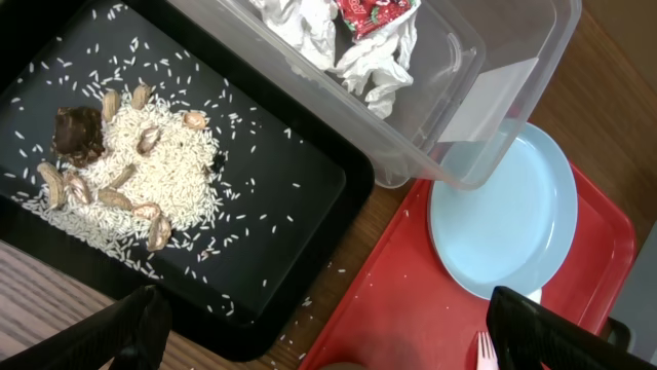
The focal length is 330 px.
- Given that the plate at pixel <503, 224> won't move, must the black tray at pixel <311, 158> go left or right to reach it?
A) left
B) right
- B)
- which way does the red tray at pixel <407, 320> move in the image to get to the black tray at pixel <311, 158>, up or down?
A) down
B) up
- B)
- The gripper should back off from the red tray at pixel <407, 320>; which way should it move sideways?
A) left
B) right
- A)
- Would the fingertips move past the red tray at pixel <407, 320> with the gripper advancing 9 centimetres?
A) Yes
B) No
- B)
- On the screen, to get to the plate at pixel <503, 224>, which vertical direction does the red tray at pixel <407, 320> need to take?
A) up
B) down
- A)
